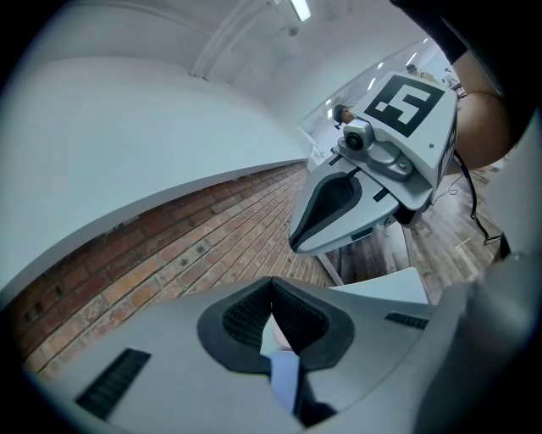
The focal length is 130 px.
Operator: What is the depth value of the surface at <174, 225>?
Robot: 48.1 centimetres
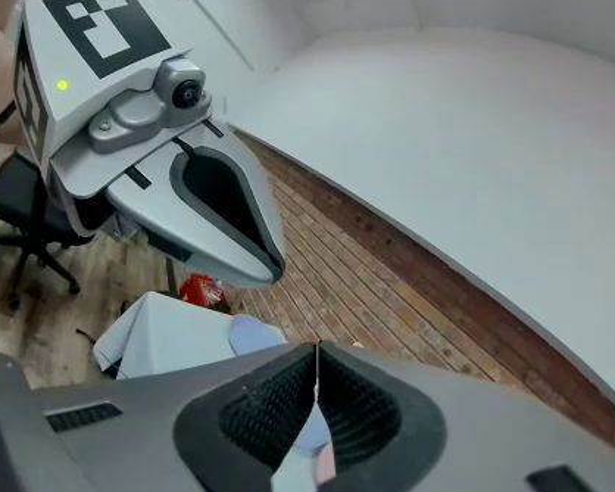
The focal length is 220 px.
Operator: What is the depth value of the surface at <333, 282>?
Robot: 107.9 centimetres
